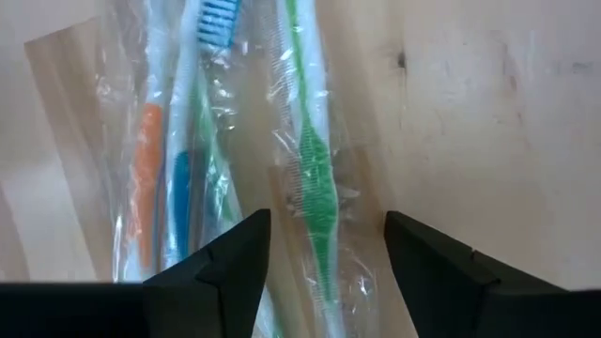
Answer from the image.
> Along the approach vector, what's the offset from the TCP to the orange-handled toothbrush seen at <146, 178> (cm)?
1.0 cm.
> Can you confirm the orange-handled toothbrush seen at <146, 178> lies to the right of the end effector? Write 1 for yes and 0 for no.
0
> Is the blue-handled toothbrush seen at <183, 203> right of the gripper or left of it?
Left.
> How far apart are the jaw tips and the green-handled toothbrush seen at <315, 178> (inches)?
0.7 in.
